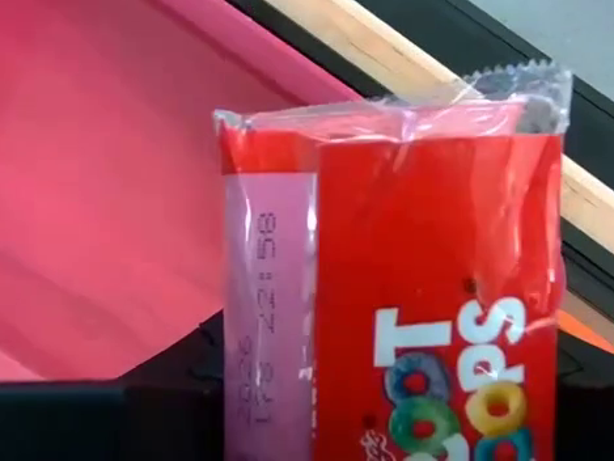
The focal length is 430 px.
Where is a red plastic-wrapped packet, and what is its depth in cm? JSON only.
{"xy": [398, 276], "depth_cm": 5.2}
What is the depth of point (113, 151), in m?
0.178
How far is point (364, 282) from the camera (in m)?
0.052
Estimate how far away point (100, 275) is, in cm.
18.7
